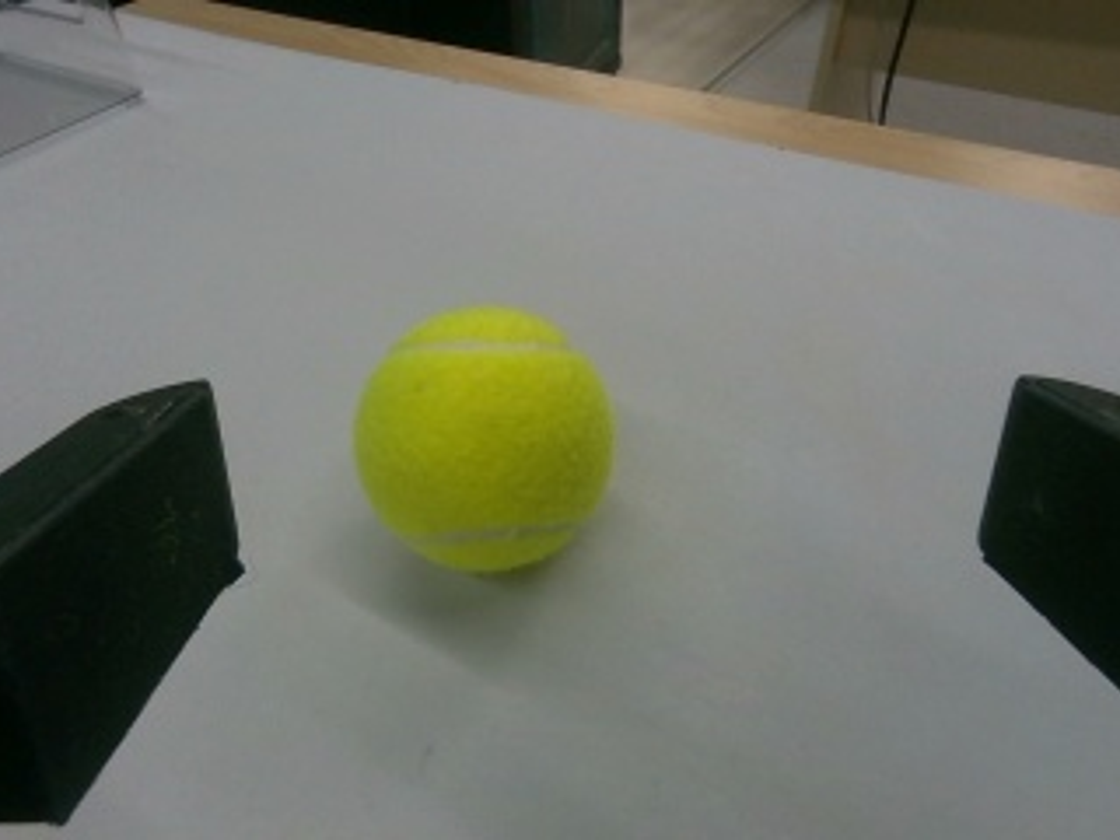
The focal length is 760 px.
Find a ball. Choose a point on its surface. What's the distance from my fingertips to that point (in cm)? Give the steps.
Where the fingertips would meet: pixel (612, 463), depth ≈ 11.2 cm
Ball: pixel (488, 435), depth ≈ 16.8 cm
Ahead = object depth − fingertip depth = 16.8 − 11.2 = 5.6 cm
Right of the fingertips ≈ -2.3 cm
Down from the fingertips ≈ -0.3 cm
Distance = √(ahead² + right² + down²) = √(5.6² + (-2.3)² + (-0.3)²) = 6.1 cm
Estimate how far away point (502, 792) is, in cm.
16.6
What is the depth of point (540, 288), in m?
0.30
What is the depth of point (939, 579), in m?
0.20
